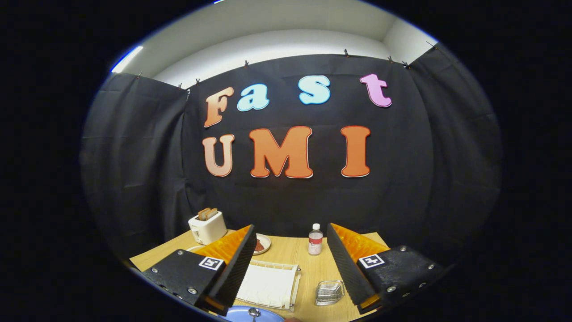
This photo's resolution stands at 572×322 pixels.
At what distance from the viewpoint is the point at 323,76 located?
0.694 meters

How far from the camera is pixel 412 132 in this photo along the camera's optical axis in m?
0.597

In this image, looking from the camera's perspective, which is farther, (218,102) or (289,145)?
(218,102)

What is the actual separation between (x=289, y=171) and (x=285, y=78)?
63.7 cm

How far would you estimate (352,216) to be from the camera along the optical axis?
2.232ft

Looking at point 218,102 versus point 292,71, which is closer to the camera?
point 292,71

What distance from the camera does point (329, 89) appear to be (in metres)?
0.689

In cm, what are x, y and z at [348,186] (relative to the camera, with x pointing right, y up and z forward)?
(28.9, -11.0, 68.3)

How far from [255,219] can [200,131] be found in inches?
30.09

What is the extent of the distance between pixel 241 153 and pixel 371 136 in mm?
707

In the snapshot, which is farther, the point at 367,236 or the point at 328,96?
the point at 328,96

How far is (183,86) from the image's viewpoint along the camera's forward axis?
0.932 metres

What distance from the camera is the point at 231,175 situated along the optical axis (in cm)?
80.8

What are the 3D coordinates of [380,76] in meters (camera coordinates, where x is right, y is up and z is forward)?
(0.579, 0.662, 0.622)

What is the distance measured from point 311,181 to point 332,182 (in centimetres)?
10.7

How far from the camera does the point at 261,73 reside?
2.513 ft

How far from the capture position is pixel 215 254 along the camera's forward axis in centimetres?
7.8

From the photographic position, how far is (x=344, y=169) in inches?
26.96

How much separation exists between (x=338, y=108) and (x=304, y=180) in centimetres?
46.4

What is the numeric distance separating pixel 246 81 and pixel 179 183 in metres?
0.931

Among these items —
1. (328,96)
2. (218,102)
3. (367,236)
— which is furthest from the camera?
(218,102)

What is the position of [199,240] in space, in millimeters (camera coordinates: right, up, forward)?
(-415, -384, 490)

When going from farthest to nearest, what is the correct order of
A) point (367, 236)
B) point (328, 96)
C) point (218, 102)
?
1. point (218, 102)
2. point (328, 96)
3. point (367, 236)
